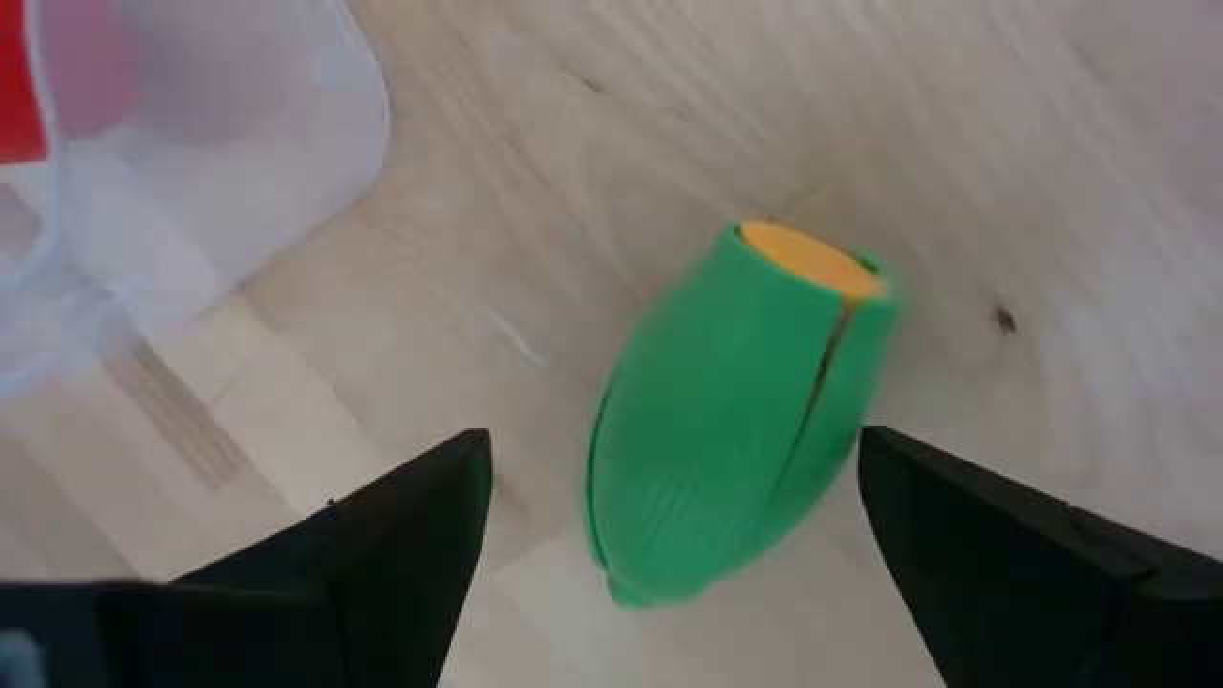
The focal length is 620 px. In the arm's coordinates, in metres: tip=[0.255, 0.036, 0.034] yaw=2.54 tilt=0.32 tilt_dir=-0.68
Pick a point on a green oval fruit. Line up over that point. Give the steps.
Green oval fruit: pixel (736, 413)
Where the gripper would land: (677, 444)
Error right in the picture ≈ 0.009 m
Error up in the picture ≈ 0.008 m
Picture right, in the arm's axes = (cos(yaw), sin(yaw)) = (cos(2.54), sin(2.54)) = (-0.824, 0.566)
Picture up, in the arm's axes = (-sin(yaw), cos(yaw)) = (-0.566, -0.824)
Move = error right × picture right + error up × picture up = 0.009 × (-0.824, 0.566) + 0.008 × (-0.566, -0.824) = (-0.012, -0.001) m
New position = tip + move = (0.255, 0.036) + (-0.012, -0.001) = (0.243, 0.035) m
Length of the move = √((-0.012)² + (-0.001)²) = 0.012 m
Already lined up (within 0.02 m)? 0.012 < 0.02, so yes
